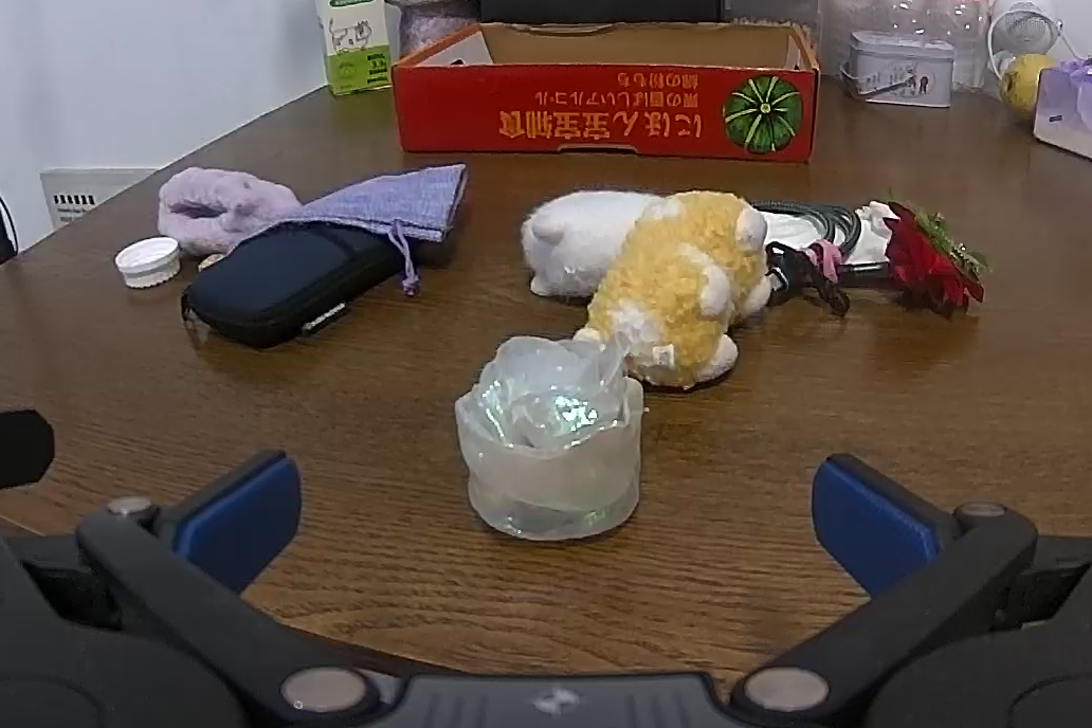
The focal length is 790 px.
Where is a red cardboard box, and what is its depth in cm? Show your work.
Position in the image: (648, 90)
Opposite edges: (392, 83), (815, 94)
Apparent size = sqrt((815 - 392)**2 + (94 - 83)**2) = 423 px
Actual size ~ 32.1 cm
Depth = focal length * actual size / apparent size = 790 * 32.1 / 423 = 60.0 cm
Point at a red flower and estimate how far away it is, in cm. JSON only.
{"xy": [924, 267], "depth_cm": 34.1}
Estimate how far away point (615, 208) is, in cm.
36.4
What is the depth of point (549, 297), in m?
0.391
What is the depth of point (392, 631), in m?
0.211
